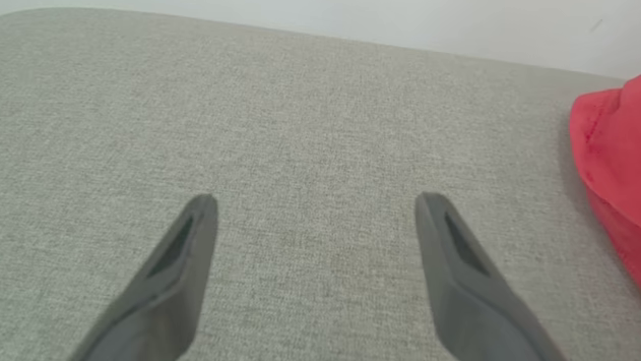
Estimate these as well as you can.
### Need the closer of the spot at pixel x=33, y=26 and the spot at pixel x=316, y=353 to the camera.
The spot at pixel x=316, y=353

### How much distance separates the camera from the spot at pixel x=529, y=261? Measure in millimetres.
213 mm

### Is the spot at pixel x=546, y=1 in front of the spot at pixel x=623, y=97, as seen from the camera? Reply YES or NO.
NO

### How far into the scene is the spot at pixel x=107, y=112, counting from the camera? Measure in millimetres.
279 mm

